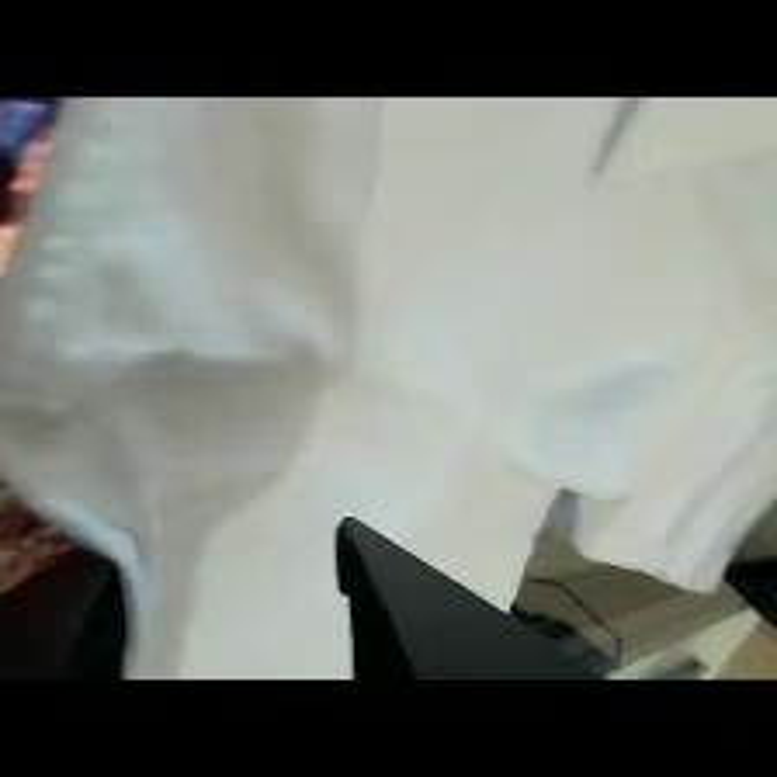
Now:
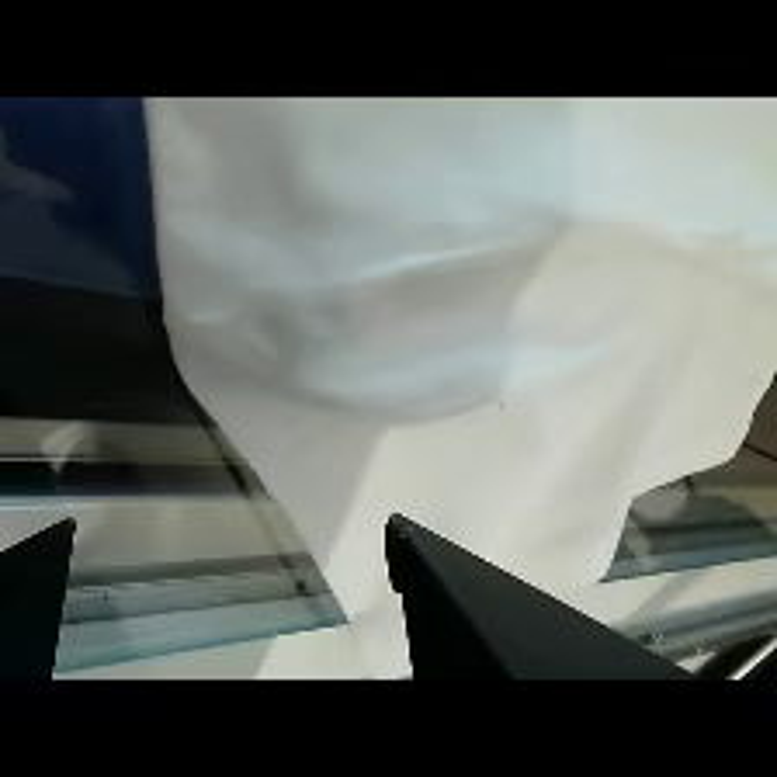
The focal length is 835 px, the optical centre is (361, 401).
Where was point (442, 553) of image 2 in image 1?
on the gripper
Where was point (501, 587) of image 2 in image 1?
on the gripper
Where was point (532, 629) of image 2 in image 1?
on the gripper
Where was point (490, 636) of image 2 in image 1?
on the gripper
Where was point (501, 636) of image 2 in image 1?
on the gripper
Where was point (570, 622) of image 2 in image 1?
on the gripper
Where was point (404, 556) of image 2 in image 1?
on the gripper
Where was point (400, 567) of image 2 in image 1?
on the gripper
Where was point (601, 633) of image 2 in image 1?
on the gripper
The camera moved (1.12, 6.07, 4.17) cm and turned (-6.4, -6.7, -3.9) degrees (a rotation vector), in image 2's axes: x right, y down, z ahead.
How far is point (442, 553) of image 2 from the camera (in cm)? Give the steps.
In image 1: it moves with the camera, so can't triangulate
Estimated depth ≈ 14.3 cm
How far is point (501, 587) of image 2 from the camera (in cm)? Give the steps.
In image 1: it moves with the camera, so can't triangulate
Estimated depth ≈ 12.8 cm
